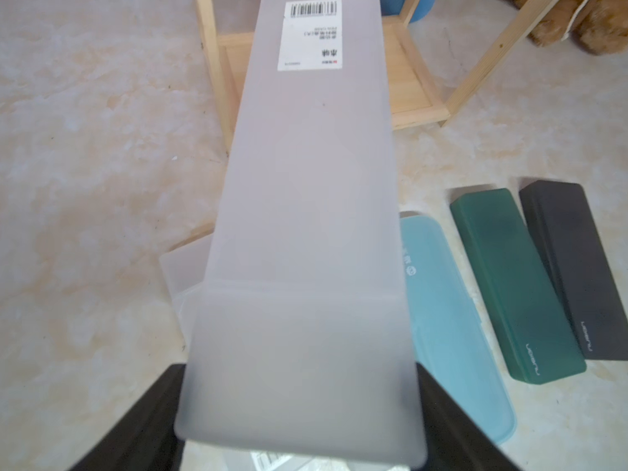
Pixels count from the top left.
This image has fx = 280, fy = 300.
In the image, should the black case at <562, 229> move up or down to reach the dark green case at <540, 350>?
Down.
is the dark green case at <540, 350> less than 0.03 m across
No.
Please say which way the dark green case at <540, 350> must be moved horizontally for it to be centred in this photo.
Left.
